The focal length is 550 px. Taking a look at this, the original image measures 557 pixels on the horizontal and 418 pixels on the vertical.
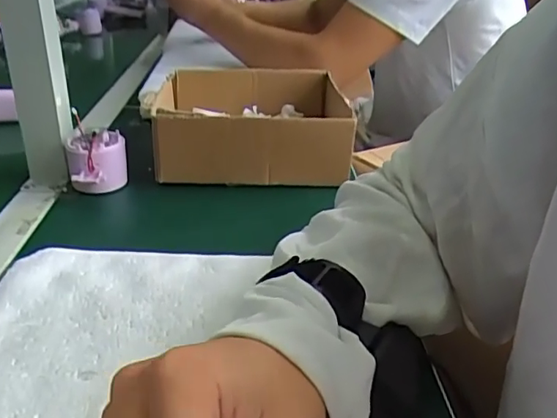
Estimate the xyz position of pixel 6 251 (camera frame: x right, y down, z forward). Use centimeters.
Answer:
(-21.7, 3.4, 43.4)

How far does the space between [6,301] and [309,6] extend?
0.947m

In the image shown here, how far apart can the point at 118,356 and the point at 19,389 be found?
0.179 ft

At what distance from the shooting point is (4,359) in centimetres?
31.5

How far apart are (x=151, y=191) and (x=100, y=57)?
0.879m

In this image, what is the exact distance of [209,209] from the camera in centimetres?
54.4

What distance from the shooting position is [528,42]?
0.761 feet

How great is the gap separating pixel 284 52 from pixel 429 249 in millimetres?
589

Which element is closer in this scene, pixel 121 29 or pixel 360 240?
pixel 360 240

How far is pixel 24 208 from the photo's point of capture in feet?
1.637

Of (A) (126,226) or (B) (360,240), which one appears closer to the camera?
(B) (360,240)

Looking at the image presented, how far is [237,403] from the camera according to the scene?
0.195 meters

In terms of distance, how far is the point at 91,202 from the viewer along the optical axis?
53.2 centimetres

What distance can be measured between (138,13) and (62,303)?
1.175 m

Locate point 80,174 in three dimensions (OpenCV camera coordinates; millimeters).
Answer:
(-187, -32, 513)

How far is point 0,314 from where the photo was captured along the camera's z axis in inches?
13.97

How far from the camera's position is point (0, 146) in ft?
2.331

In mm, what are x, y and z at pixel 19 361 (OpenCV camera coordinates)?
(-150, 88, 314)

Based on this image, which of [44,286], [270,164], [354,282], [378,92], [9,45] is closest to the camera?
[354,282]

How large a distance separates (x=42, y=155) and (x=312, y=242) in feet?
1.066

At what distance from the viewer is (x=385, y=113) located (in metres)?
1.036

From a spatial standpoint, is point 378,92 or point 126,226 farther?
point 378,92

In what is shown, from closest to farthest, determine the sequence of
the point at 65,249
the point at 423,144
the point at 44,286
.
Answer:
1. the point at 423,144
2. the point at 44,286
3. the point at 65,249
